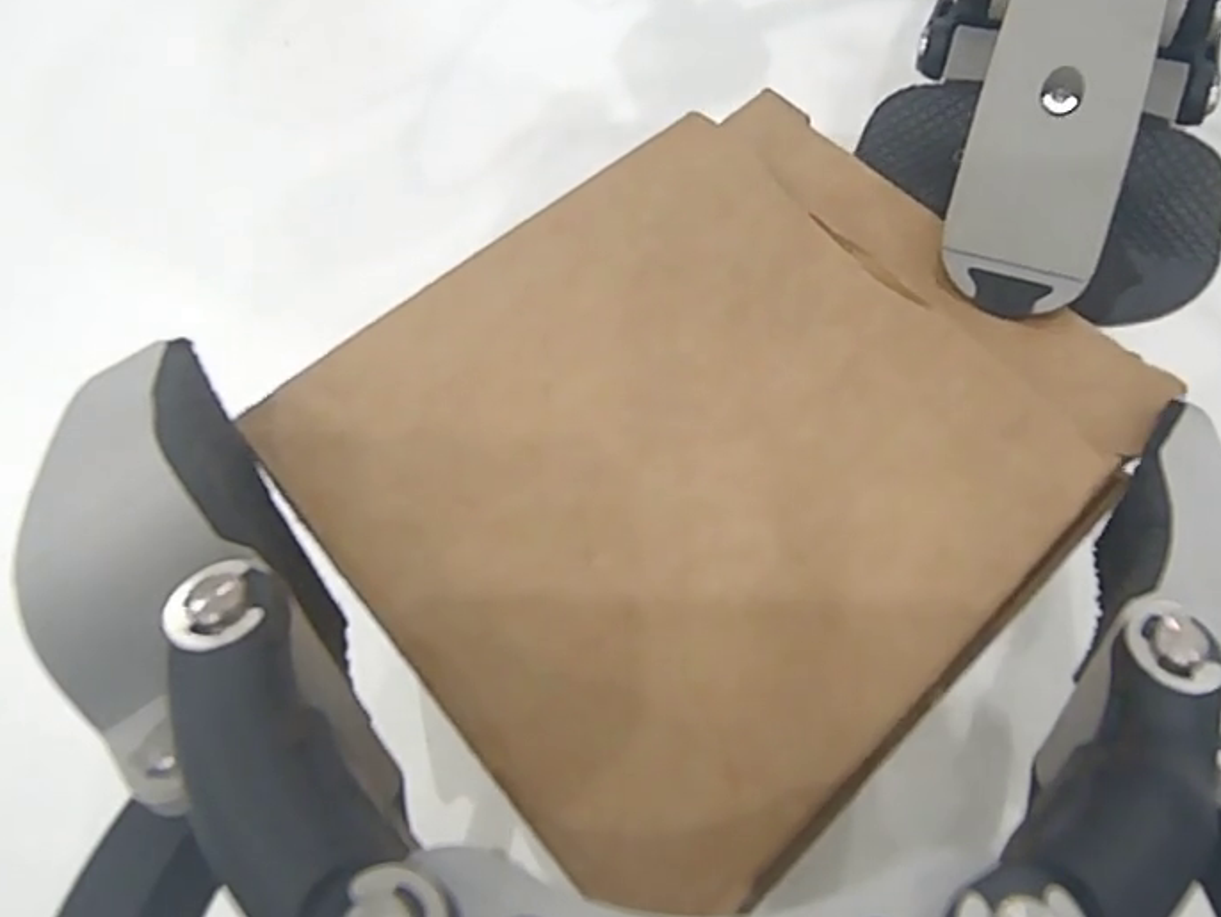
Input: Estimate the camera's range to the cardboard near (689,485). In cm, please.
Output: ~10.4 cm
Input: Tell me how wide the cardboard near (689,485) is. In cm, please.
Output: ~8.3 cm
